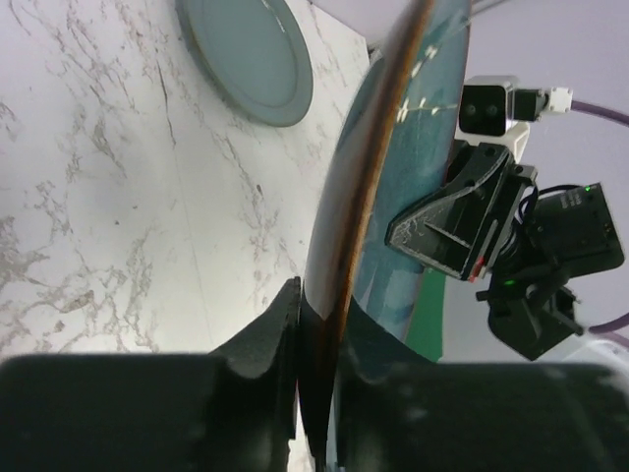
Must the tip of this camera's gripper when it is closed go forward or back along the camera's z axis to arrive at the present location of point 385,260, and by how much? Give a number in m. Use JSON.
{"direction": "forward", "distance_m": 0.080}

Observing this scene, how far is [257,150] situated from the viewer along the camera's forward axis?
0.48m

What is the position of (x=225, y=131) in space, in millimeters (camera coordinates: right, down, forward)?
(-109, -123, 444)

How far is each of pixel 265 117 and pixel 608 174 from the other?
1.946ft

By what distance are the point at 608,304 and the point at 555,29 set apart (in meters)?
0.49

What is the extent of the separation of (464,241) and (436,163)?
6.7 centimetres

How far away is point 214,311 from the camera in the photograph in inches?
15.55

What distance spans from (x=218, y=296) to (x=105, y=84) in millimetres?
224

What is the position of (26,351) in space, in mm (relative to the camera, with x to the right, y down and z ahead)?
(-203, 79, 263)

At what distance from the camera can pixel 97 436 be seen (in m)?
0.03

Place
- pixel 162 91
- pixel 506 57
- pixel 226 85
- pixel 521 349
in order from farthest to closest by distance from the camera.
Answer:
pixel 506 57, pixel 226 85, pixel 162 91, pixel 521 349

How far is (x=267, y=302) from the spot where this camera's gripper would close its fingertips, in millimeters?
321

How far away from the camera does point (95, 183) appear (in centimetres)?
31.7

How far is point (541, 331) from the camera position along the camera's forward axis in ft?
1.14

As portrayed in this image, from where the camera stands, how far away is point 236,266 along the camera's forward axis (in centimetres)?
42.8

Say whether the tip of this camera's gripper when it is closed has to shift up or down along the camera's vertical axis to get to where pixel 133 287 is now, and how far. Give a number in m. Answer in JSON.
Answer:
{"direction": "down", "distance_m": 0.025}

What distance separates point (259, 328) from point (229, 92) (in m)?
0.39

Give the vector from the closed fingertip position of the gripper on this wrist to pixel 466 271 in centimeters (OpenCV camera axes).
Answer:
(10.3, 0.5, 11.7)

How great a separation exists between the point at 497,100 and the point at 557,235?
0.401ft

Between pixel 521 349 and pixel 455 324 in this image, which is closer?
pixel 521 349

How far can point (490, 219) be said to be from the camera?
0.882 feet

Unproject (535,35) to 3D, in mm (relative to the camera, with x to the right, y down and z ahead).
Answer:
(388, -364, 687)

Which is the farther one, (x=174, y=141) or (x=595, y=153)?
(x=595, y=153)

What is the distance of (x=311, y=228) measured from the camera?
0.55 meters

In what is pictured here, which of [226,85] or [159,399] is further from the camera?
[226,85]

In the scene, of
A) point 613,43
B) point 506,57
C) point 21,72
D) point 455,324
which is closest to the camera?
point 21,72

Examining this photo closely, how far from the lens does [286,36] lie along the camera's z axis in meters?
0.56
